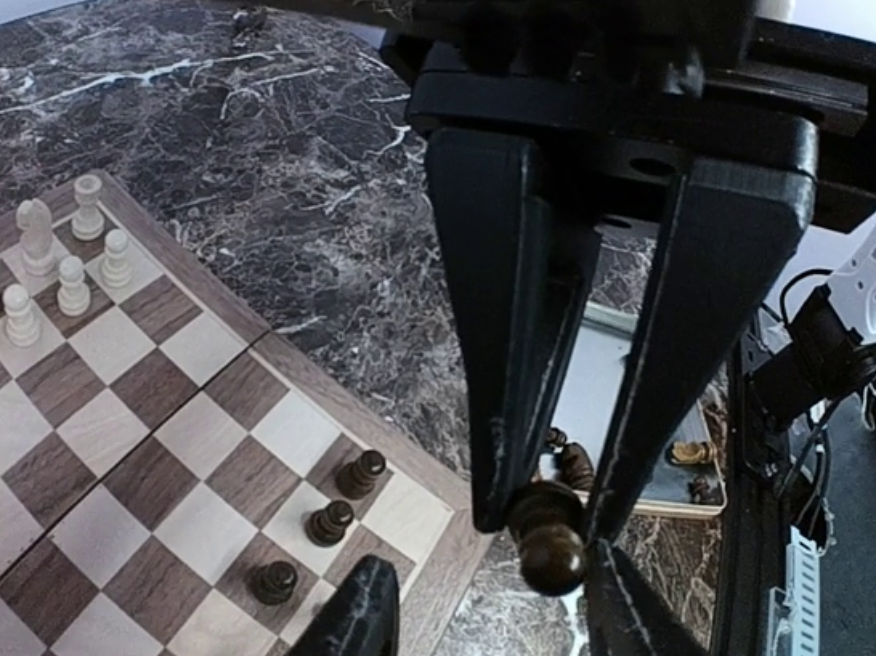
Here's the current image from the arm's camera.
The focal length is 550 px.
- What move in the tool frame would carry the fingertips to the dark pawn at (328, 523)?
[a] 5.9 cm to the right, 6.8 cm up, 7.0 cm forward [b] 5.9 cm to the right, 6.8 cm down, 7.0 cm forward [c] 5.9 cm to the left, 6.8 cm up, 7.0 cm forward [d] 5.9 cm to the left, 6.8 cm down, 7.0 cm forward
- [d] 5.9 cm to the left, 6.8 cm down, 7.0 cm forward
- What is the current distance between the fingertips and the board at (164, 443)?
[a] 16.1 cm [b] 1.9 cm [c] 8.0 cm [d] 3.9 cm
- [a] 16.1 cm
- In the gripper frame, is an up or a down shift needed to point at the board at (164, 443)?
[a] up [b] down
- [b] down
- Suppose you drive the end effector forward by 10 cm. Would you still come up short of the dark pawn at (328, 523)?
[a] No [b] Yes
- [a] No
